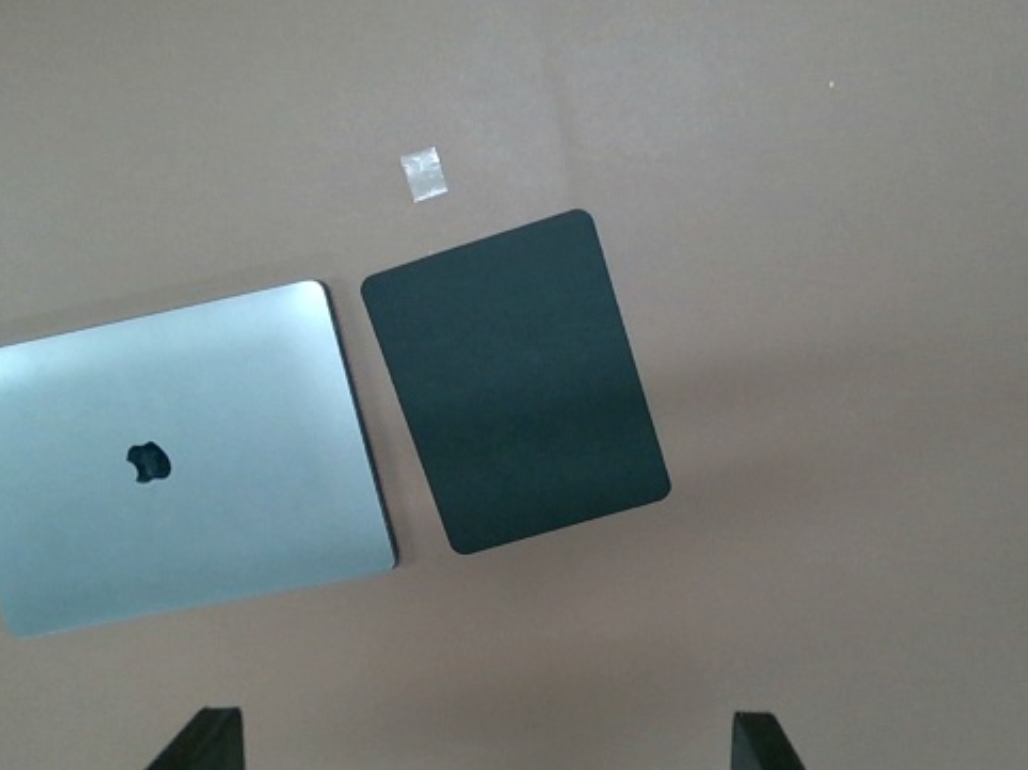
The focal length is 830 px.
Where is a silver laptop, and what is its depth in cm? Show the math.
Position in the image: (163, 461)
Endpoints: (123, 323), (185, 606)
Size in the image = sqrt((185 - 123)^2 + (606 - 323)^2) = 290 px
True size: about 20.9 cm
Distance from the camera = focal length * true size / size in the image = 830 * 20.9 / 290 = 59.8 cm
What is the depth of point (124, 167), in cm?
54.8
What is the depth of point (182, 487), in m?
0.583
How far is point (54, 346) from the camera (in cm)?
56.7
